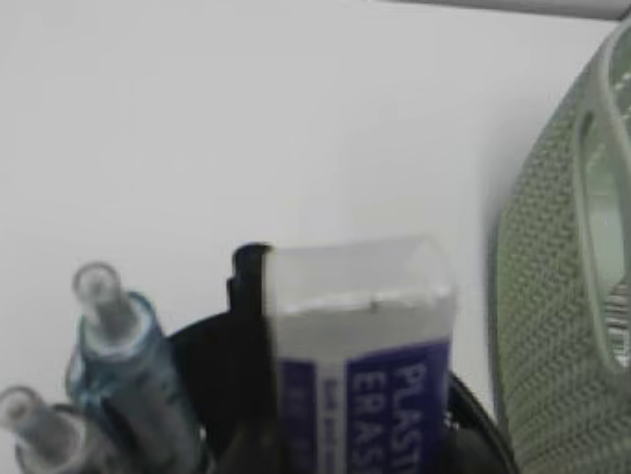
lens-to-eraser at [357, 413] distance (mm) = 103
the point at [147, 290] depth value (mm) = 266
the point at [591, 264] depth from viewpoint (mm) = 222
